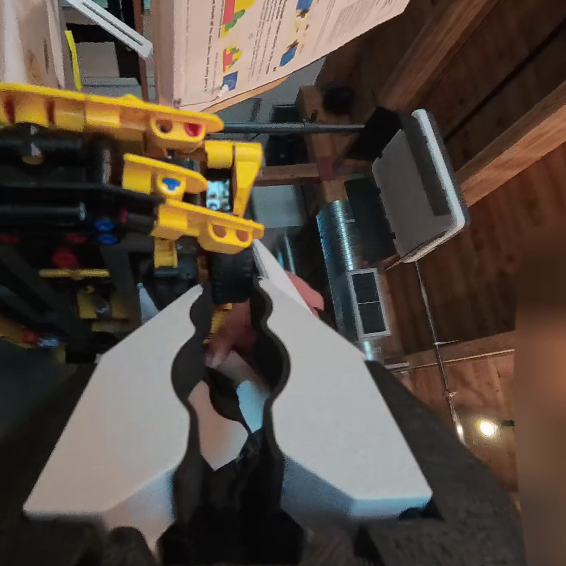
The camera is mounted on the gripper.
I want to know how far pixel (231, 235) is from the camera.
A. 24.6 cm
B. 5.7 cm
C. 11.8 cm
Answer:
C. 11.8 cm
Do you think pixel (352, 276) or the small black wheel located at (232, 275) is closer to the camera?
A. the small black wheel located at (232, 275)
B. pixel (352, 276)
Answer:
A. the small black wheel located at (232, 275)
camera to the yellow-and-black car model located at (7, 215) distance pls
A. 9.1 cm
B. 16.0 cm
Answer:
A. 9.1 cm
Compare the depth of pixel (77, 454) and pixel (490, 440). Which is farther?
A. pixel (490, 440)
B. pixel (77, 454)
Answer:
A. pixel (490, 440)
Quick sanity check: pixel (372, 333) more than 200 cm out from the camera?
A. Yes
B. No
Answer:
A. Yes
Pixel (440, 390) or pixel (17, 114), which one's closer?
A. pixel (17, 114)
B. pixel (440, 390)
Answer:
A. pixel (17, 114)
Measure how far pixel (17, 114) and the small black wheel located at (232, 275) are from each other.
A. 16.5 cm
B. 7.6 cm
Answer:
B. 7.6 cm
